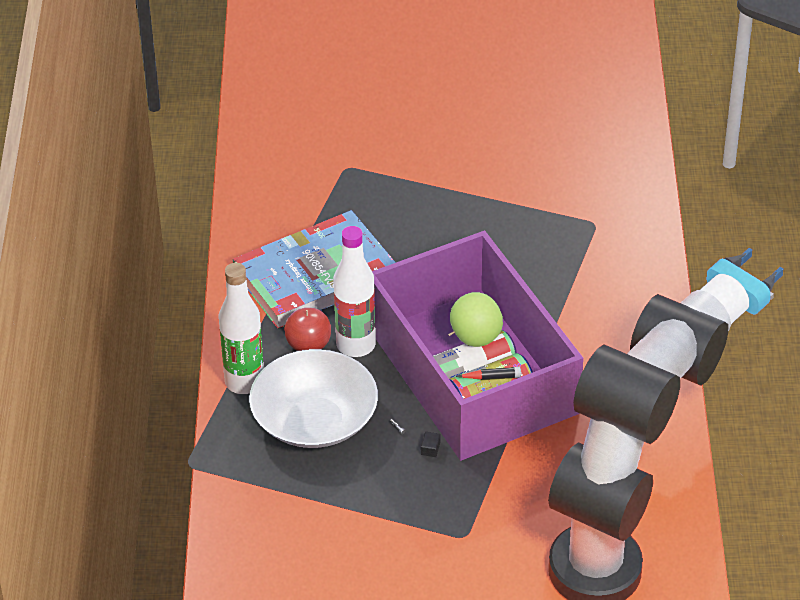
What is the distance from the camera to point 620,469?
3154mm

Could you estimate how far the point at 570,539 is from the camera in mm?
3273

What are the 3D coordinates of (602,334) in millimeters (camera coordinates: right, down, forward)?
(309, 53, 3655)

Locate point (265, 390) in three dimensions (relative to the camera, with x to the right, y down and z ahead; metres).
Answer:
(-0.199, 0.134, 3.539)

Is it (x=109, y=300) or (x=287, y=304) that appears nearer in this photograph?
(x=287, y=304)

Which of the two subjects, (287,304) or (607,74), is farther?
(607,74)

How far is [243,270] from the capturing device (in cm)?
343.1

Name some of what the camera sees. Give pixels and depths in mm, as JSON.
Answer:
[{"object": "bowl", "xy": [313, 398], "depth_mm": 3562}, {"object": "bottle", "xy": [354, 298], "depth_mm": 3537}]

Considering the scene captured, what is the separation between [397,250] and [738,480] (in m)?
1.191

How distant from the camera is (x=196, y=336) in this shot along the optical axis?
4.967 m

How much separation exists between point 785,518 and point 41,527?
1732mm

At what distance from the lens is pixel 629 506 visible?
124.37 inches

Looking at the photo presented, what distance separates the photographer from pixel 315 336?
3.590m

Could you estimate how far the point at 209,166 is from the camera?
17.503 ft

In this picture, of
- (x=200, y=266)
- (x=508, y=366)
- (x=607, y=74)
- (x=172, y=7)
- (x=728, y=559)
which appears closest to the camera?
(x=508, y=366)

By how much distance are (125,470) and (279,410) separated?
0.951 m

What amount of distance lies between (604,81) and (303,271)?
2.277 ft

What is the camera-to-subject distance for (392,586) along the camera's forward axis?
332.0 cm
